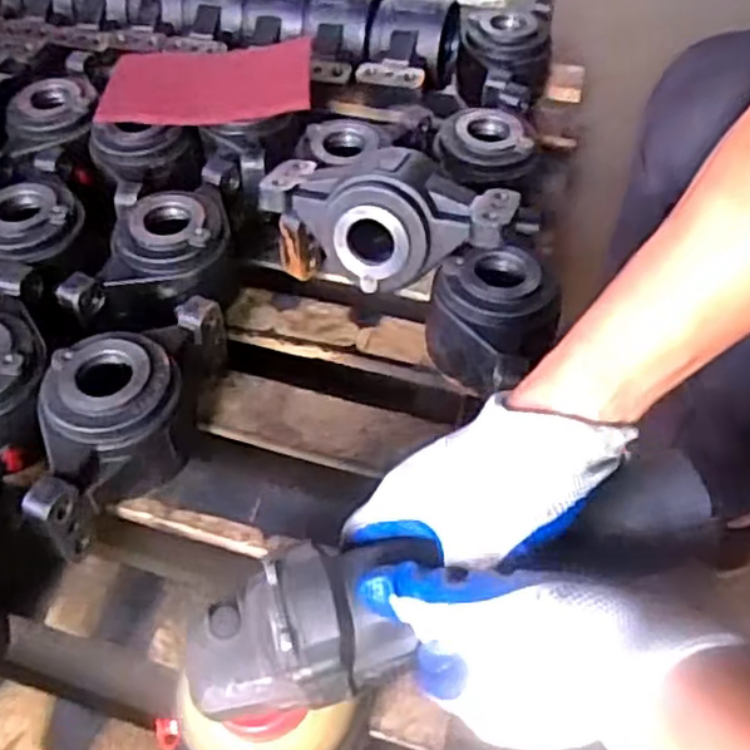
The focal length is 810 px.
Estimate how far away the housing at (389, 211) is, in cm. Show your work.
Edges: (280, 234), (521, 203)
Real size: about 22.4 cm
Size in the image = sqrt((521 - 280)^2 + (234 - 203)^2) = 243 px
Depth = focal length * real size / size in the image = 810 * 22.4 / 243 = 74.7 cm
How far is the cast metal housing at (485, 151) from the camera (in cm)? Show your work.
Edges: (433, 145), (536, 145)
Real size: about 10.8 cm
Size in the image = 536 - 433 = 103 px
Depth = focal length * real size / size in the image = 810 * 10.8 / 103 = 84.9 cm
